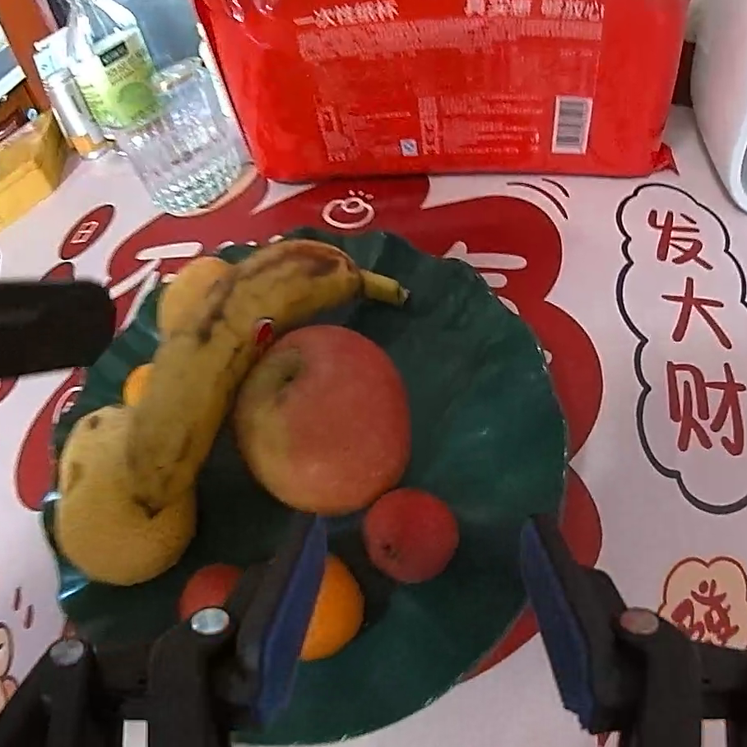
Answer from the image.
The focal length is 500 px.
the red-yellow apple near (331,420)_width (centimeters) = 6.2
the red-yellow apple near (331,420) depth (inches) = 6.2
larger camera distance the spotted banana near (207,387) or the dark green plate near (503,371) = dark green plate
